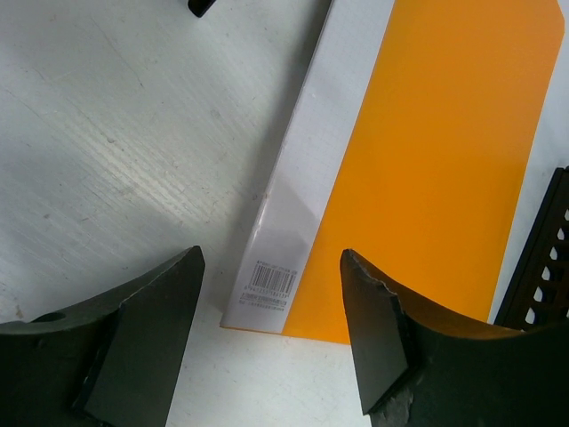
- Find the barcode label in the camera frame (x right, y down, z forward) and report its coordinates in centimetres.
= -0.7, 3.2, 16.1
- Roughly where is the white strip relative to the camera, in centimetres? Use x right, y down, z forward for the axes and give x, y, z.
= 1.2, -3.1, 16.2
